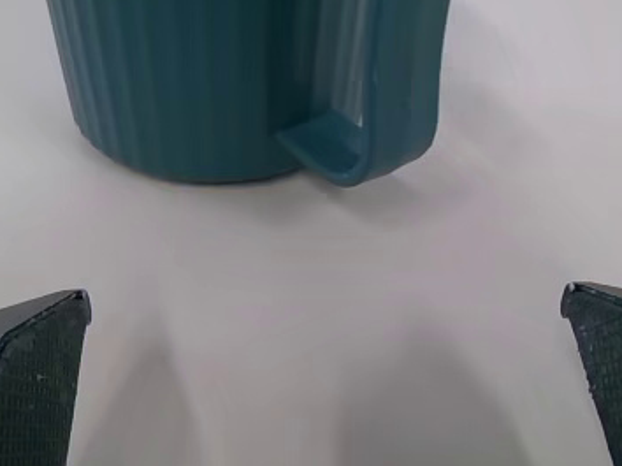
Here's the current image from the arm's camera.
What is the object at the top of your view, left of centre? A ribbed teal mug
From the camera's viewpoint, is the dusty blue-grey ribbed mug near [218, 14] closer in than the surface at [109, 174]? yep
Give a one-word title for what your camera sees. Mug
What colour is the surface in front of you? White
